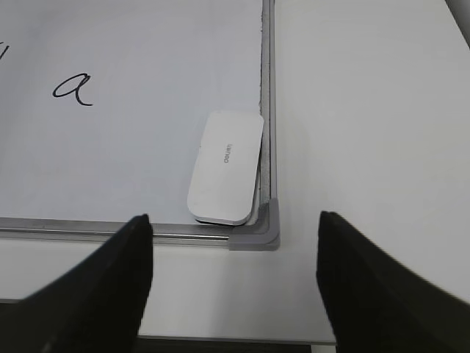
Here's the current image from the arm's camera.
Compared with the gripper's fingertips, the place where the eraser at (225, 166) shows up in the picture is higher.
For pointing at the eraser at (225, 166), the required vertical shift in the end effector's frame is down.
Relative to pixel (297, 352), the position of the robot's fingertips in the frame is higher.
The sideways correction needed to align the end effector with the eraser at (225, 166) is 0.3 centimeters left.
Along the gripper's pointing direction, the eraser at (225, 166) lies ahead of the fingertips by 22.9 centimeters.
